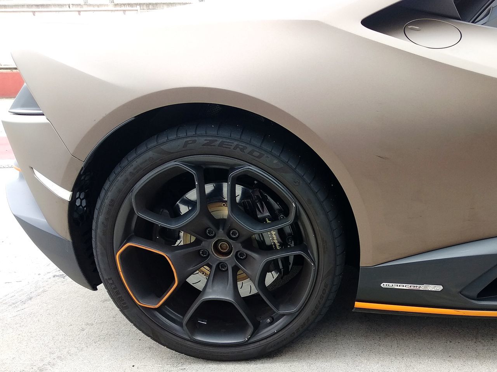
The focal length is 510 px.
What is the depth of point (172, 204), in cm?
151.7
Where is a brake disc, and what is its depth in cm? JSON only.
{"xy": [218, 213], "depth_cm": 147.9}
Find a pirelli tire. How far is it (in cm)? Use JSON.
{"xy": [271, 167], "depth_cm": 129.2}
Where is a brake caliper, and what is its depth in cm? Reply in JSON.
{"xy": [268, 216], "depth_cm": 144.7}
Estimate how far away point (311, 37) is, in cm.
120.9
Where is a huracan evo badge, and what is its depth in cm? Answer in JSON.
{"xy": [412, 286], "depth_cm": 133.0}
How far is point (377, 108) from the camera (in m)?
1.188
